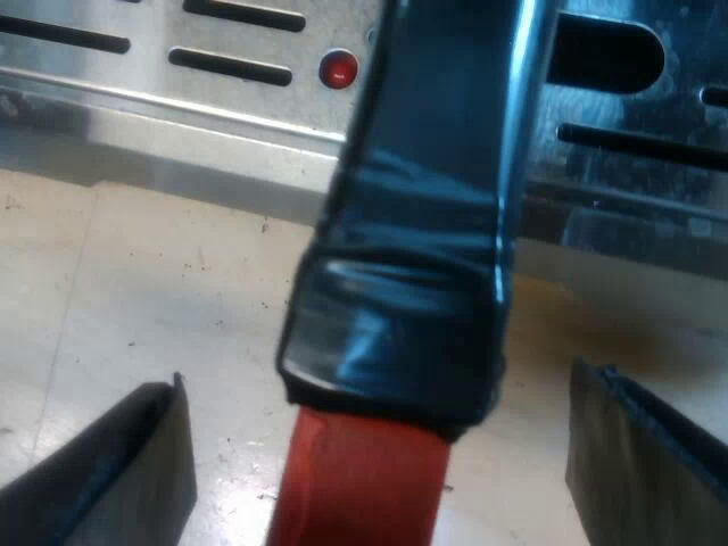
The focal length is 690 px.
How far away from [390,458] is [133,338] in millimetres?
190

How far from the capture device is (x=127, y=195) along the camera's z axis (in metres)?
0.26

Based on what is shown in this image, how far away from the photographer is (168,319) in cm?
25.1

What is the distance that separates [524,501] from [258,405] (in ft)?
0.31

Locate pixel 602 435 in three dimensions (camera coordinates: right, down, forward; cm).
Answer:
(3.3, 2.2, 10.1)

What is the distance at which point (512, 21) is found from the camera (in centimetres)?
8.6

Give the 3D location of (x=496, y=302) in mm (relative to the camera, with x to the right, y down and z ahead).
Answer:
(15, 2, 83)

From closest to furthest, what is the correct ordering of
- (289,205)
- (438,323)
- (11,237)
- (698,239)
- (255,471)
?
(438,323) < (698,239) < (289,205) < (255,471) < (11,237)

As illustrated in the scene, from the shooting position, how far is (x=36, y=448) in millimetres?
253

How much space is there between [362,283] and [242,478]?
0.579ft

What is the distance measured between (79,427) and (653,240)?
20.2cm

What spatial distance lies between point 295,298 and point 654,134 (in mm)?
129

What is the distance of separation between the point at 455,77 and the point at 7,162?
186mm

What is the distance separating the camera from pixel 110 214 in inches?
10.19

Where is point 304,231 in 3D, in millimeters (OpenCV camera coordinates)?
(-25, -19, 248)

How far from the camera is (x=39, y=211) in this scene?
0.26m

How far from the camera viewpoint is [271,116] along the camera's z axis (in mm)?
194

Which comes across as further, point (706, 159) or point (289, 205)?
point (289, 205)

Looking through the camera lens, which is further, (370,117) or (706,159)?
(706,159)

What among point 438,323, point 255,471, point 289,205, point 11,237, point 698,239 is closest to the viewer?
point 438,323

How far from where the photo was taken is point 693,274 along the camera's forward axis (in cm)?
17.8

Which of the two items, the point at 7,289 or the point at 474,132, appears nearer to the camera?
the point at 474,132

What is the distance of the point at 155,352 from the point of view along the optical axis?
251 mm
